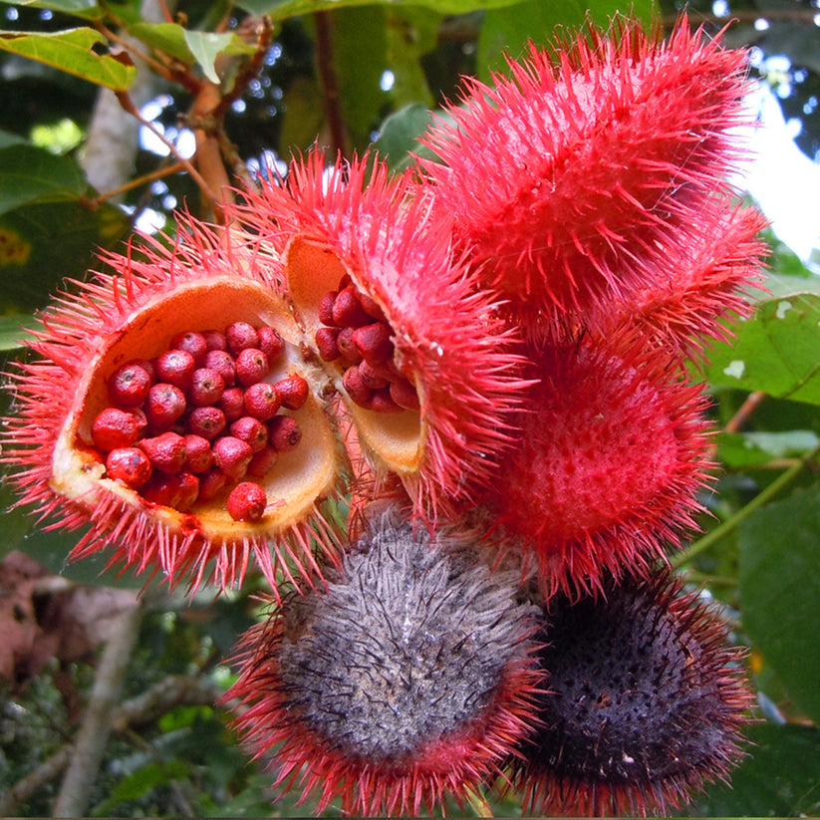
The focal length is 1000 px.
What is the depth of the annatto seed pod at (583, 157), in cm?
12.3
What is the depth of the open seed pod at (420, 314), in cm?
12.3
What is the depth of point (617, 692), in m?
0.14
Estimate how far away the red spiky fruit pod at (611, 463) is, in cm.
13.0
